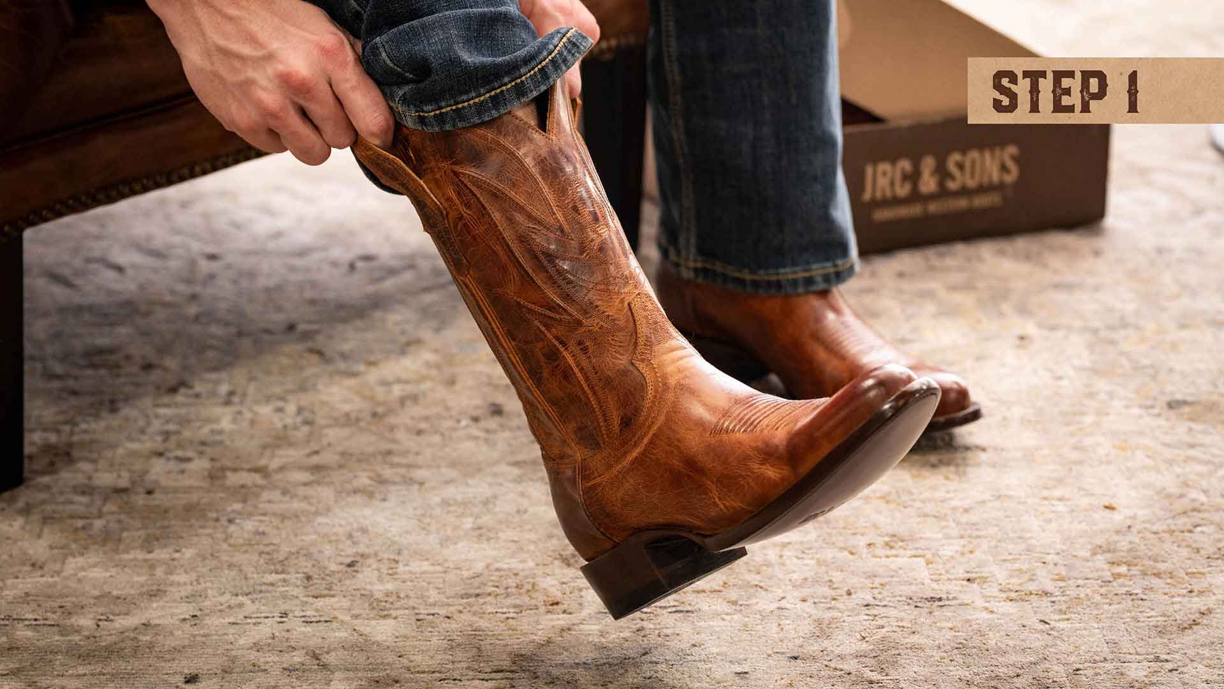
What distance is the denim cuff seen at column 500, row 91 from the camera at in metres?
1.18
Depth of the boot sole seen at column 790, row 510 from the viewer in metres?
1.14
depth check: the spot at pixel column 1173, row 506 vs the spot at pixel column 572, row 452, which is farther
spot at pixel column 1173, row 506
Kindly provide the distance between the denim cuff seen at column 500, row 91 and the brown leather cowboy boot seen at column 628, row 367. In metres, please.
0.22
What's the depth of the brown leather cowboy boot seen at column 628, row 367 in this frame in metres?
1.21
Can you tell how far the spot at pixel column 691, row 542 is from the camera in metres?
1.22
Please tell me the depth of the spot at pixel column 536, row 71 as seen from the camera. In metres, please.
1.18
